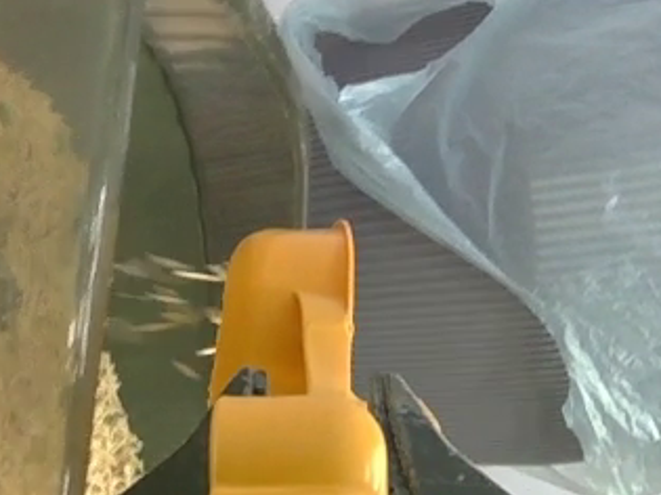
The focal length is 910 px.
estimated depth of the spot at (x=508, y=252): 362 millimetres
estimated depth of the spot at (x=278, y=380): 135 millimetres
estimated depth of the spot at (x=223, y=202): 373 millimetres
